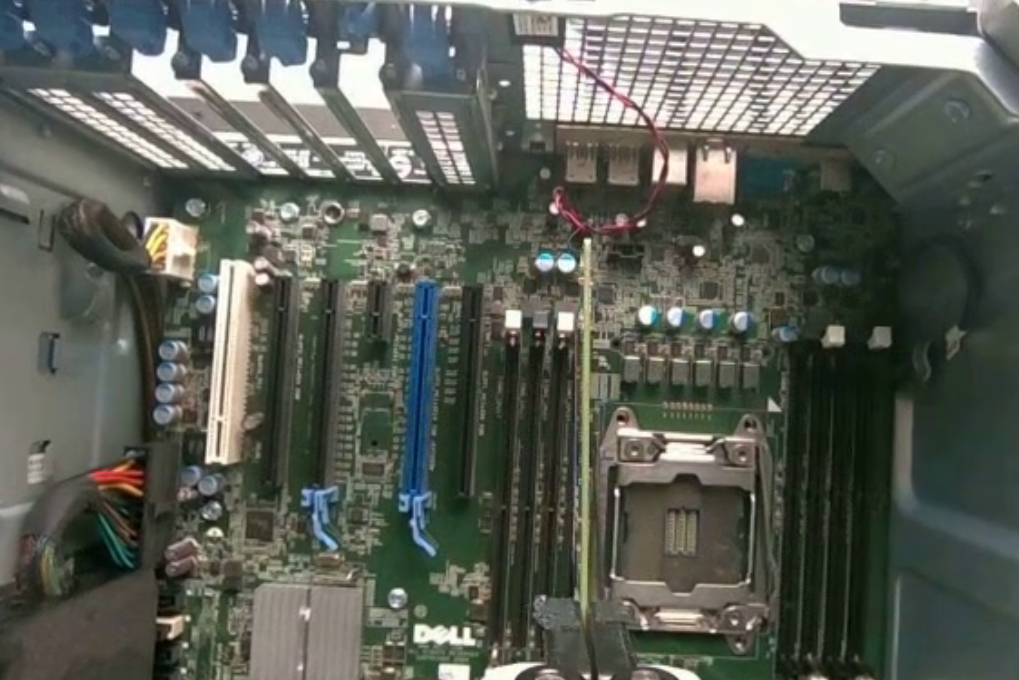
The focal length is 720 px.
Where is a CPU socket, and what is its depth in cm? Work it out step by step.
Location: (684, 548)
Opposite edges: (686, 434), (686, 631)
Size in the image = 631 − 434 = 197 px
Physical size ≈ 8.4 cm
Depth = focal length × physical size / size in the image = 720 × 8.4 / 197 = 30.7 cm
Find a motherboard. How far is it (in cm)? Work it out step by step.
Location: (414, 450)
Opposite edges: (183, 473), (858, 432)
Size in the image = √((858 − 183)² + (473 − 432)²) = 676 px
Physical size ≈ 29.1 cm
Depth = focal length × physical size / size in the image = 720 × 29.1 / 676 = 31.0 cm
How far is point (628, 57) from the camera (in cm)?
22.0
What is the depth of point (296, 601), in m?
0.30
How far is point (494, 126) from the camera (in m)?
0.25
